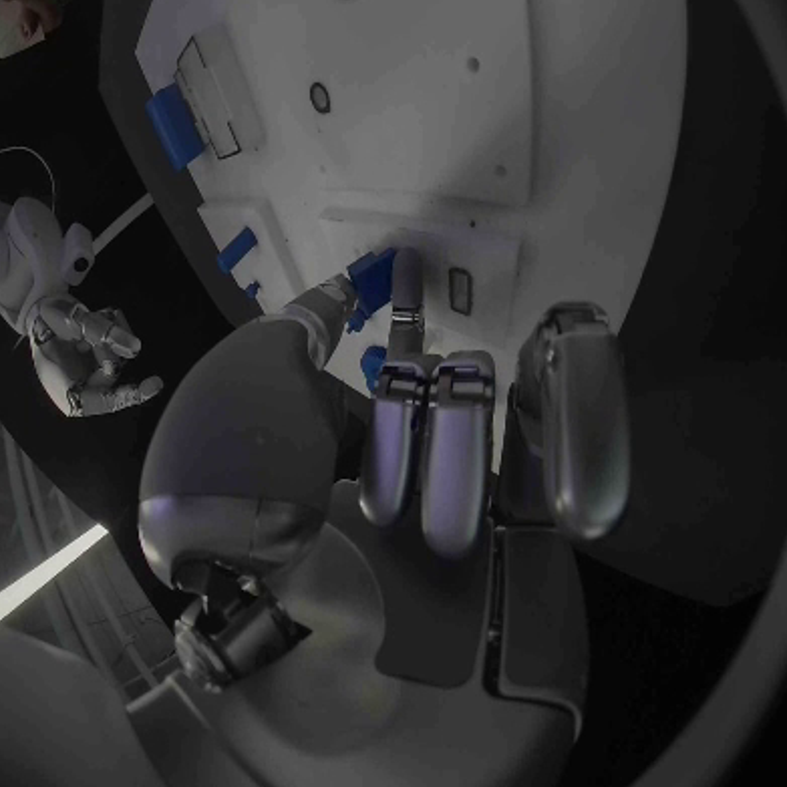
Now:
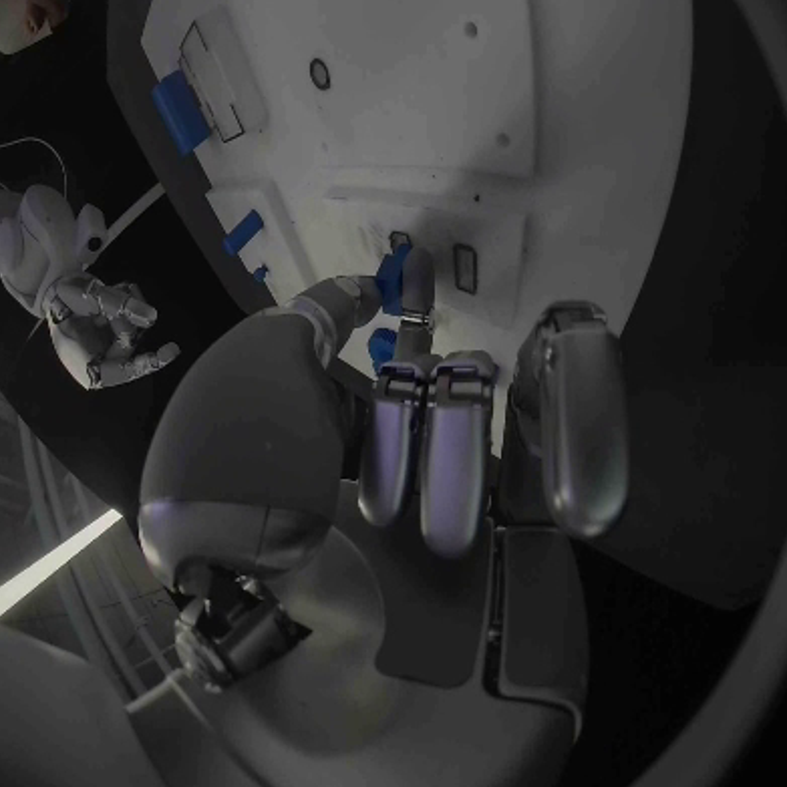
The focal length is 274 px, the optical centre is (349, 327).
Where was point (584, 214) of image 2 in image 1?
[576, 238]
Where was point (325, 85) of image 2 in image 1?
[324, 109]
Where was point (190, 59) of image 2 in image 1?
[186, 74]
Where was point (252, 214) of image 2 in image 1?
[246, 231]
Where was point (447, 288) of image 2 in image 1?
[441, 309]
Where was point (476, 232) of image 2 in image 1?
[471, 256]
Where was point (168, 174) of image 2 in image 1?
[158, 186]
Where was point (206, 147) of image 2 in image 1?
[199, 163]
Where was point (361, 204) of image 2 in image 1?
[357, 226]
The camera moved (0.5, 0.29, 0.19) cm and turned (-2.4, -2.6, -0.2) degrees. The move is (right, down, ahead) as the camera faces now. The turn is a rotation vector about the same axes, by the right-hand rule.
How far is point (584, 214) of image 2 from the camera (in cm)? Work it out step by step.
In image 1: (576, 238)
Lens distortion: too large to triangulate
Estimated depth ≈ 7.5 cm
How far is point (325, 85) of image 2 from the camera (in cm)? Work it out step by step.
In image 1: (324, 109)
Lens distortion: too large to triangulate
Estimated depth ≈ 10.8 cm
